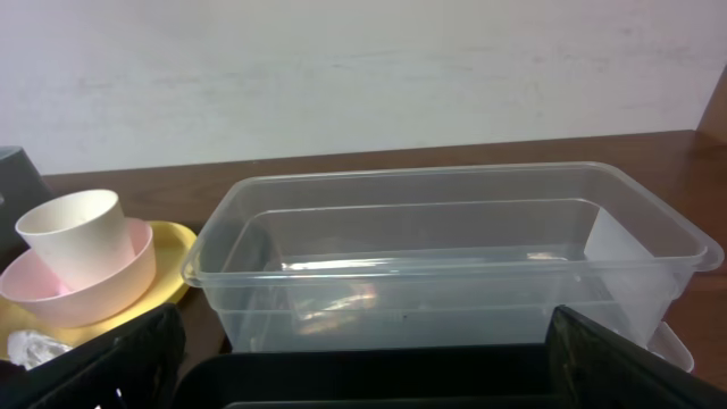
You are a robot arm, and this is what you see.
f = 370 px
Relative to the jaws, the side-to-side position of the pale pink bowl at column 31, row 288 is 278 millimeters left.
The remaining forward travel before the fingers are even with the pale pink bowl is 176 millimeters.
